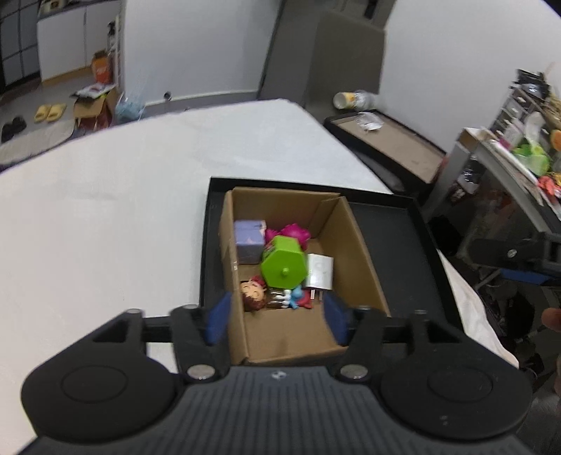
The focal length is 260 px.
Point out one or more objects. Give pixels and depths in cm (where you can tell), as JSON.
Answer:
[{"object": "cluttered shelf", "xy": [526, 157]}, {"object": "white bed", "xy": [105, 209], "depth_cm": 33.9}, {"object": "open cardboard box", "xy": [354, 241], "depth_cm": 29.1}, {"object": "white charger", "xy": [320, 273], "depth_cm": 32.0}, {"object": "lilac box", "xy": [248, 241], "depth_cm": 30.0}, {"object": "pink toy", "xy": [292, 231], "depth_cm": 33.4}]

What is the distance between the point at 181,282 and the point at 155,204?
0.141 meters

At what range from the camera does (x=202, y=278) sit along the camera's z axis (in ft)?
0.928

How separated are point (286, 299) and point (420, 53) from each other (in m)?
0.962

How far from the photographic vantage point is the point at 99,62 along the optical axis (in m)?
1.178

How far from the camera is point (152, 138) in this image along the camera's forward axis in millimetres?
461

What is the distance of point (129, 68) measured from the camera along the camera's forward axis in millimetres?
964

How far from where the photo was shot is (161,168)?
416 mm

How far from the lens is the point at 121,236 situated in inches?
12.64

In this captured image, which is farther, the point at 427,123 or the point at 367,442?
the point at 427,123

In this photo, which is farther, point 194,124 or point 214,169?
point 194,124

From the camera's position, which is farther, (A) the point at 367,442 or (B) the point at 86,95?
(B) the point at 86,95

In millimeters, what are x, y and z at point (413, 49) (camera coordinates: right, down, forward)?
(497, -680, 681)

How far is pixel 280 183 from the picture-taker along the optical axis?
0.408 meters

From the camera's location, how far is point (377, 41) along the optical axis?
0.721 meters

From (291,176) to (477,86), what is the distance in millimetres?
731

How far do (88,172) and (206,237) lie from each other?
278 millimetres

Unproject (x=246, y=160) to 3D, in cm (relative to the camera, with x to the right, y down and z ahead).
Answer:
(-5.8, -13.9, 47.3)
